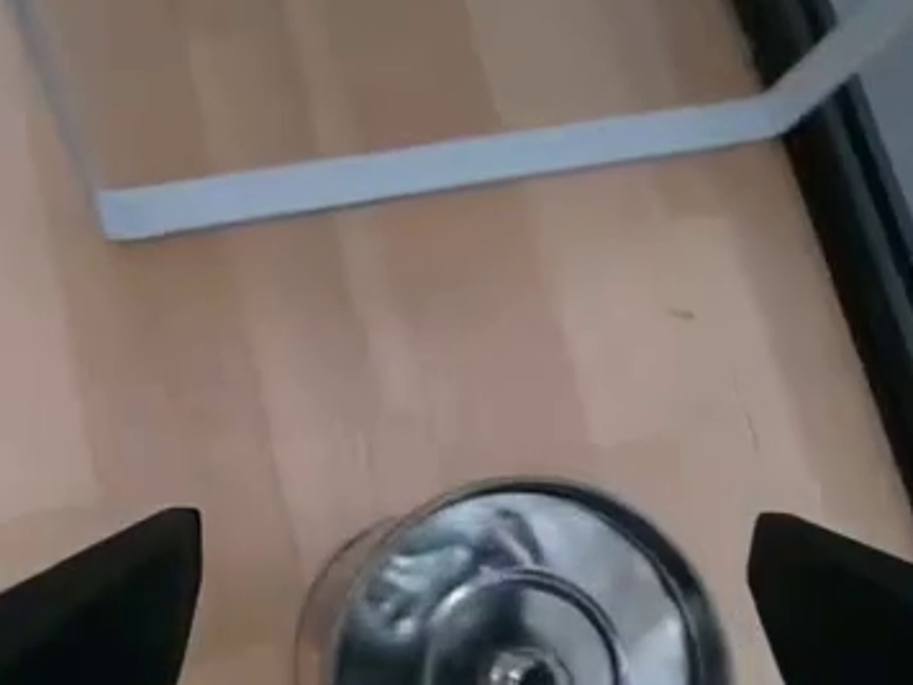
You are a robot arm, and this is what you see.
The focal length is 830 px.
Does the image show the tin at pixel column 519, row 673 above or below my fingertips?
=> below
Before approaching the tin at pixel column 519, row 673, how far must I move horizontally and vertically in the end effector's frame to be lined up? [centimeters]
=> right: 0.9 centimeters and down: 3.7 centimeters
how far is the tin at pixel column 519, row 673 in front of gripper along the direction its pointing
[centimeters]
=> 2.2 centimeters
